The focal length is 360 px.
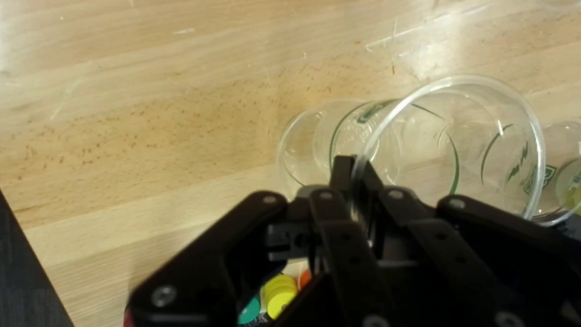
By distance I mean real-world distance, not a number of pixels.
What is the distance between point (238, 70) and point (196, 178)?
10.8 centimetres

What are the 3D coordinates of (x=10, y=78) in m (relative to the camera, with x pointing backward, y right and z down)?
(-0.295, -0.229, -0.069)

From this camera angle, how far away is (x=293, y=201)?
121 millimetres

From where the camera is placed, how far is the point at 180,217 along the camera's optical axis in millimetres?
346

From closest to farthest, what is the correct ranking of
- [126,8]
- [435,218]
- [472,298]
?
[472,298] < [435,218] < [126,8]

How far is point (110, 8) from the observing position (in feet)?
0.975

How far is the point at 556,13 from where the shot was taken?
0.364m

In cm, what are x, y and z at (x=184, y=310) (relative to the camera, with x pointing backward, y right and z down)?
(-7.8, -2.3, 3.2)

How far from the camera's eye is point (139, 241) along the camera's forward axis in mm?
344

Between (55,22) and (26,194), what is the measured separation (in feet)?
0.489

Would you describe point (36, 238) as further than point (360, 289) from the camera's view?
Yes

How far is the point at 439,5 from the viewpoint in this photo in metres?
0.337

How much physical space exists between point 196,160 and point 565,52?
15.64 inches

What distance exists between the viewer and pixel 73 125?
30.9 centimetres

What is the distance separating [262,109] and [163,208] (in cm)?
13.3

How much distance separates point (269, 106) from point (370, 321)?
0.281 metres

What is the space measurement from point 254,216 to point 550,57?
409mm

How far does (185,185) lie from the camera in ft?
1.110

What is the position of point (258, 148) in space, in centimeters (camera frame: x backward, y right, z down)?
(-34.2, -3.1, -1.4)

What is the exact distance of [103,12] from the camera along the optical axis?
297 millimetres

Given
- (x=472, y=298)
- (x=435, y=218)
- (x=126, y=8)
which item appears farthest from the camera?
(x=126, y=8)

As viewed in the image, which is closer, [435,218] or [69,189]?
[435,218]

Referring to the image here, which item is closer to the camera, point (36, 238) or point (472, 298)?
point (472, 298)
